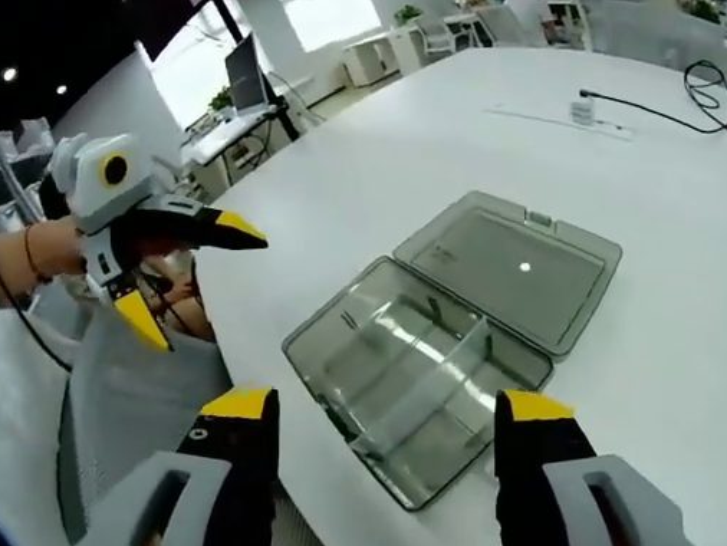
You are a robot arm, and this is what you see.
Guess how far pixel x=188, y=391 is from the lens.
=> Depth: 0.269 metres.
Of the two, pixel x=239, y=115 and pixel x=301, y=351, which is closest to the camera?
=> Pixel x=301, y=351, I think.
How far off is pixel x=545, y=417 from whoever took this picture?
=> Maybe 0.079 metres.
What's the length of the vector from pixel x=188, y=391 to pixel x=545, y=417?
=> That's roughly 0.321 metres.
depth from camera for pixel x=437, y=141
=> Looks like 0.457 metres.
